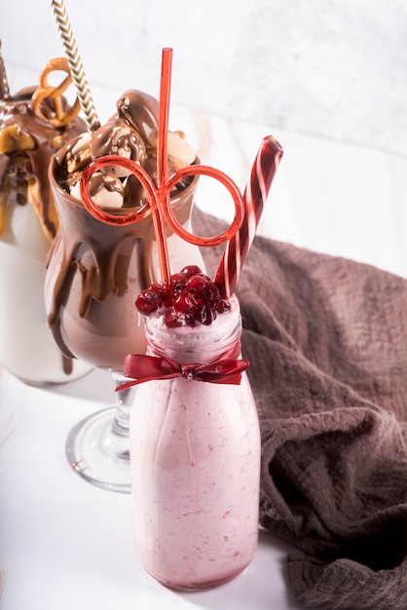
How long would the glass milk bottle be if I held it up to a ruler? ~0.139 meters.
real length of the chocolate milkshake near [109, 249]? ~0.152 meters.
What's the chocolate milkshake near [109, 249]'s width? ~0.078 meters.
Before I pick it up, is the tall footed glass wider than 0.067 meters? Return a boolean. True
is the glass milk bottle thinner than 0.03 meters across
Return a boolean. False
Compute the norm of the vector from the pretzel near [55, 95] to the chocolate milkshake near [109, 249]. ~0.126 meters.
